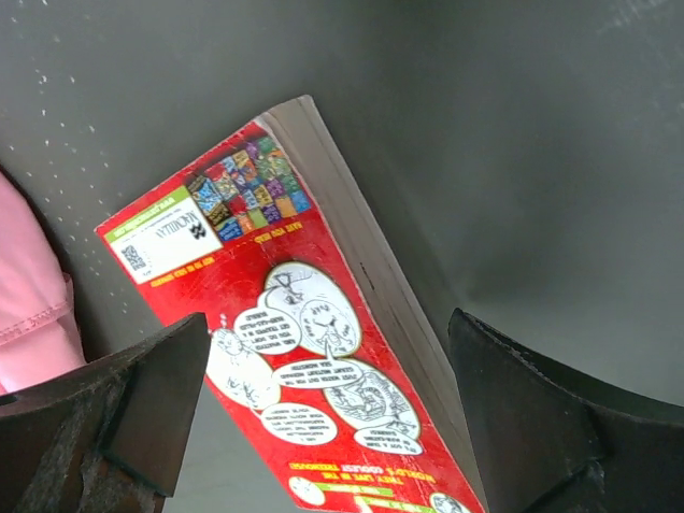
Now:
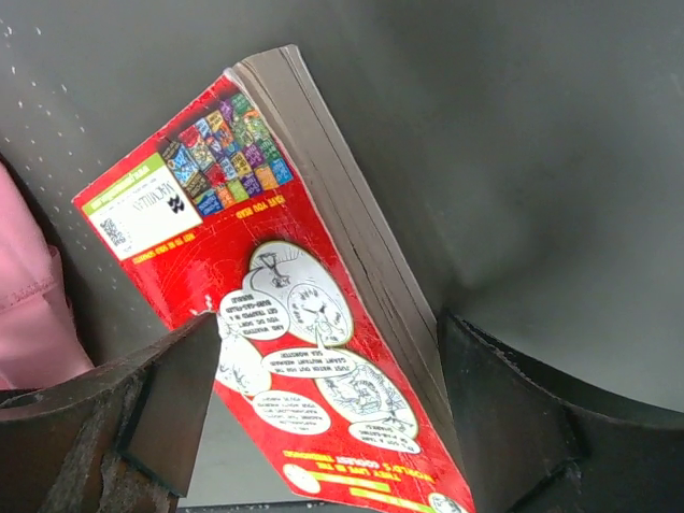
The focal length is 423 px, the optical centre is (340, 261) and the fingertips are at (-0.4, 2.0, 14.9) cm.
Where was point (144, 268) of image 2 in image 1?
[162, 290]
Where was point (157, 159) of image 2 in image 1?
[183, 191]
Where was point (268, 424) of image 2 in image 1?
[275, 437]
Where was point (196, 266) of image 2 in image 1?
[213, 287]
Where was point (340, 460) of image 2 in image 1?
[345, 469]
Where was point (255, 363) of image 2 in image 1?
[266, 377]
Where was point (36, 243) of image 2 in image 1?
[51, 270]
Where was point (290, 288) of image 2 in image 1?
[303, 305]
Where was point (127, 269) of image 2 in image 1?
[144, 292]
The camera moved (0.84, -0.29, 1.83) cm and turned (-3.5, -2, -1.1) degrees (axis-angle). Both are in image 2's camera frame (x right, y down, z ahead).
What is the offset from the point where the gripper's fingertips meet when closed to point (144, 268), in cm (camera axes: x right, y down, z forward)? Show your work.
Same point in image 1: (162, 290)
Lens distortion: small
Without the rotation = (162, 290) rotated by (3.5, 2, 1.1) degrees = (179, 261)
Parallax in x = 179 − 144 = 35 px
Pixels from centre = 179 − 340 = -161 px
Depth = (focal length × move right − pixels from centre × move ahead) ÷ parallax = (423 × 0.84 − (-161) × 1.83) ÷ 35 = (355.32 − (-294.63)) ÷ 35 = 649.95 ÷ 35 = 18.6 cm
Right of the camera = (x − centre x) × depth ÷ focal length = (144 − 340) × 18.6 ÷ 423 = -8.6 cm
Down from the camera = (y − centre y) × depth ÷ focal length = (268 − 261) × 18.6 ÷ 423 = 0.3 cm
Offset = (right, down, depth) − fingertips = (-8.6, 0.3, 18.6) − (-0.4, 2.0, 14.9) = (-8.2, -1.7, 3.7) cm
Would closing now pinch that exact spot? no
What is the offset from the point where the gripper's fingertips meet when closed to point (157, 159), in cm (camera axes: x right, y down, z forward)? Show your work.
Same point in image 1: (183, 191)
Lens distortion: small
Without the rotation = (183, 191) rotated by (3.5, 2, 1.1) degrees = (199, 162)
Parallax in x = 199 − 157 = 42 px
Pixels from centre = 199 − 340 = -141 px
Depth = (focal length × move right − pixels from centre × move ahead) ÷ parallax = (423 × 0.84 − (-141) × 1.83) ÷ 42 = (355.32 − (-258.03)) ÷ 42 = 613.35 ÷ 42 = 14.6 cm
Right of the camera = (x − centre x) × depth ÷ focal length = (157 − 340) × 14.6 ÷ 423 = -6.3 cm
Down from the camera = (y − centre y) × depth ÷ focal length = (159 − 261) × 14.6 ÷ 423 = -3.5 cm
Offset = (right, down, depth) − fingertips = (-6.3, -3.5, 14.6) − (-0.4, 2.0, 14.9) = (-5.9, -5.5, -0.3) cm
Would closing now pinch that exact spot? no
